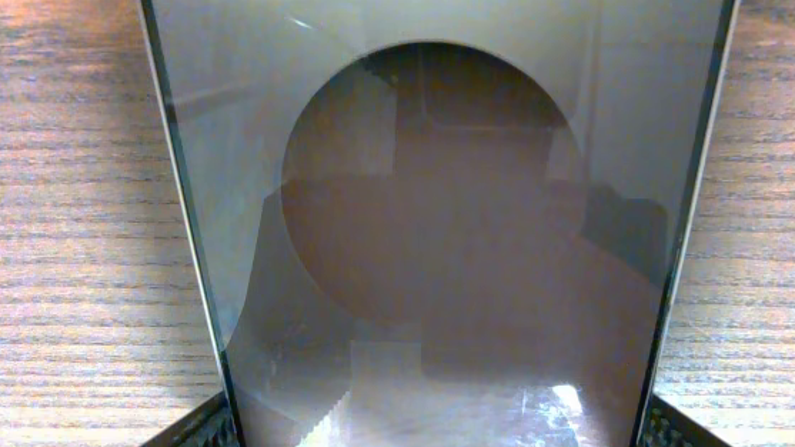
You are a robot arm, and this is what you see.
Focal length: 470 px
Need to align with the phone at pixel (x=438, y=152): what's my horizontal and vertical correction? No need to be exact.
0 cm left and 5 cm up to line up with the phone at pixel (x=438, y=152).
